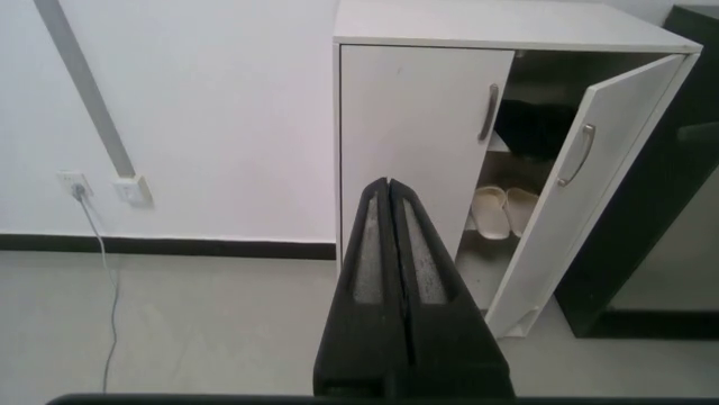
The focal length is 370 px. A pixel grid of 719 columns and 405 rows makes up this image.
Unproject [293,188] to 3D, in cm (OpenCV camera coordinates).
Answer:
(-19.5, -5.5, 112.3)

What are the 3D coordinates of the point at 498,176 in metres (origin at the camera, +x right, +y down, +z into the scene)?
(0.399, -0.087, 1.040)

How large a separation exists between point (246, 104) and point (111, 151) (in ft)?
1.375

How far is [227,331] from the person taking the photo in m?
1.117

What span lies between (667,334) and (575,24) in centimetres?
106.1

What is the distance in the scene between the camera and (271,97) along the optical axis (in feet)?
3.064

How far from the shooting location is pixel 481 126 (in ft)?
2.133

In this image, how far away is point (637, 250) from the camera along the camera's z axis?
85.6 cm

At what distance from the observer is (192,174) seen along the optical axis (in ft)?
3.579

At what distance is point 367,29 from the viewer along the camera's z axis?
1.857 feet

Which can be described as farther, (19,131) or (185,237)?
(185,237)

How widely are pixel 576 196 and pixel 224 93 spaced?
0.834 meters

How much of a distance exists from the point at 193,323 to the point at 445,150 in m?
0.932

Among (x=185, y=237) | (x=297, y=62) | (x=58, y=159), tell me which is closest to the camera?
(x=297, y=62)

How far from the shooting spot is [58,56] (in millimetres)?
873

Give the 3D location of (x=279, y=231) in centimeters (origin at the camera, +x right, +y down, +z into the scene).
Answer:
(-26.4, 8.3, 123.7)

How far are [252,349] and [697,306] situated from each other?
1311mm

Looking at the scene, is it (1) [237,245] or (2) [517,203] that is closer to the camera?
(2) [517,203]

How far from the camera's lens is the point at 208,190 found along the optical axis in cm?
112.8

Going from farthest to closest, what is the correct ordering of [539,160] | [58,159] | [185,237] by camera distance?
[185,237], [58,159], [539,160]

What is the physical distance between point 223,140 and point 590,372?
1.252 metres

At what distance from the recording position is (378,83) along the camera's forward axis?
1.940 ft
